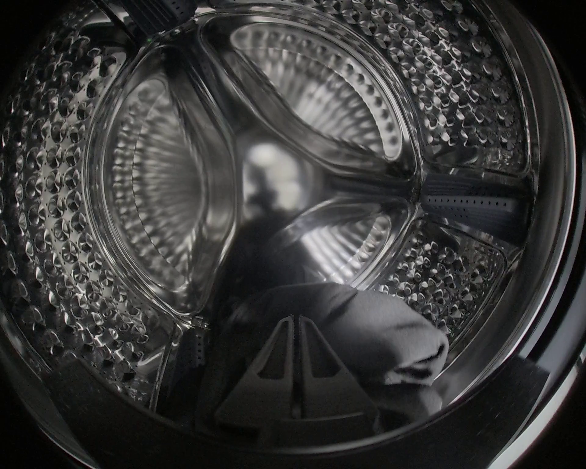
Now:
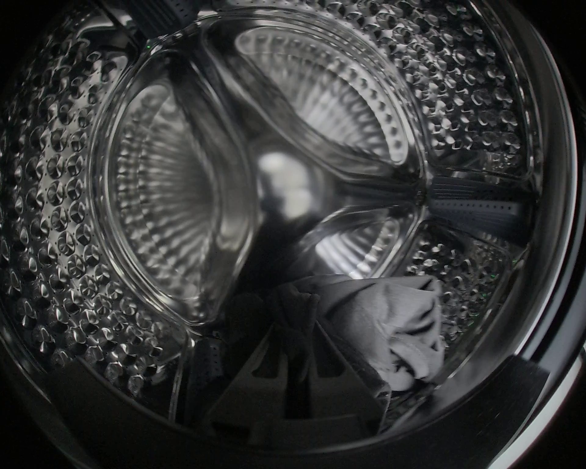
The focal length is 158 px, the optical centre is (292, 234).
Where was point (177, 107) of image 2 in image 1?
[172, 101]
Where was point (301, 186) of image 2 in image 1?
[290, 179]
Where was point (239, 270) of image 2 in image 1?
[224, 260]
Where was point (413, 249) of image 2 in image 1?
[405, 246]
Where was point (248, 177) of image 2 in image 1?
[234, 170]
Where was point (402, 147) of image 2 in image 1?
[397, 143]
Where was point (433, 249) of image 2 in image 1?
[426, 247]
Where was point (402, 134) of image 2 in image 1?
[398, 130]
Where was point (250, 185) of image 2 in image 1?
[236, 178]
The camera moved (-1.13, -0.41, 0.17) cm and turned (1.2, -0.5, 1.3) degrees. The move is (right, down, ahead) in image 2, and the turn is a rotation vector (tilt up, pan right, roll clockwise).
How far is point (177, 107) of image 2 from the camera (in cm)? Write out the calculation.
Same point in image 1: (172, 101)
Lens distortion: too large to triangulate
Depth ~ 11.0 cm
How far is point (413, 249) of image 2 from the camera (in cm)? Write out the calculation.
Same point in image 1: (405, 246)
Lens distortion: too large to triangulate
Depth ~ 23.9 cm
